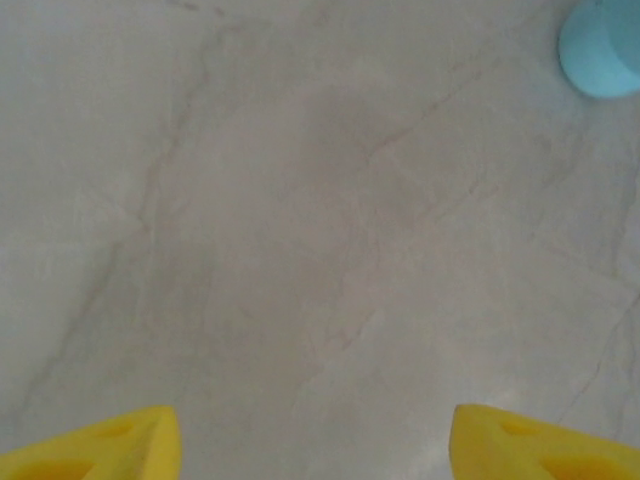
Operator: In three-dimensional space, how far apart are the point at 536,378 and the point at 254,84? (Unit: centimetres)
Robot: 14.3 centimetres.
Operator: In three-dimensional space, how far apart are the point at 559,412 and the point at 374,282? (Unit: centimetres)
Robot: 8.9 centimetres.
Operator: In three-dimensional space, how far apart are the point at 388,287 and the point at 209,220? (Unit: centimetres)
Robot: 6.2 centimetres.
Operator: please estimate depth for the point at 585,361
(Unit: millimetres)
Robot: 182 millimetres.
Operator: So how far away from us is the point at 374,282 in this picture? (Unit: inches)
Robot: 6.2 inches.
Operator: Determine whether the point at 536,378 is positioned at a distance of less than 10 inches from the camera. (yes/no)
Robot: Yes.
